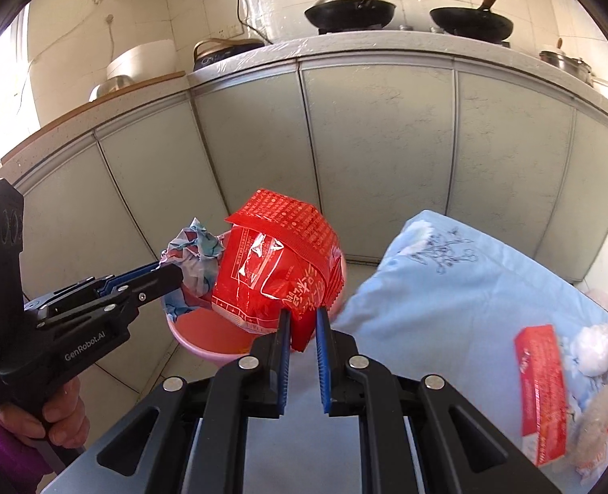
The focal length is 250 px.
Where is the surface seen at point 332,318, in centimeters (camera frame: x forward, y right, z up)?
(22.7, 2.7, -6.8)

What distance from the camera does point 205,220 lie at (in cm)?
82.5

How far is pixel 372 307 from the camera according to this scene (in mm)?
232

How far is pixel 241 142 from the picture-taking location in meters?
0.72

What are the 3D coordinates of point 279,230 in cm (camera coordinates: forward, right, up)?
(14.1, -1.4, 0.9)

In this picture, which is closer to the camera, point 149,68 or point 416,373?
point 416,373

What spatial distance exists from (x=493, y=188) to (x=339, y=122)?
18.75 inches

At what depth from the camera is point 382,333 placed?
212 millimetres

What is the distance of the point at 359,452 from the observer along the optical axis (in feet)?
0.44

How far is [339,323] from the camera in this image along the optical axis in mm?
222

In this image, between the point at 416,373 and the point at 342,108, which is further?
the point at 342,108

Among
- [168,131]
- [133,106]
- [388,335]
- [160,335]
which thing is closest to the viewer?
[388,335]

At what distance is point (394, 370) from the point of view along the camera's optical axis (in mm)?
184

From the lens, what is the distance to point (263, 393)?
6.5 centimetres

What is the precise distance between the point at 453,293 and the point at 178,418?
0.857 feet

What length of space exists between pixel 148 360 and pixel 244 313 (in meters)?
0.73

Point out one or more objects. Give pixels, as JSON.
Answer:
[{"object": "red box", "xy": [543, 392]}, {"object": "white wad", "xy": [595, 348]}]

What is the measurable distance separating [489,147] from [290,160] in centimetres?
58.1
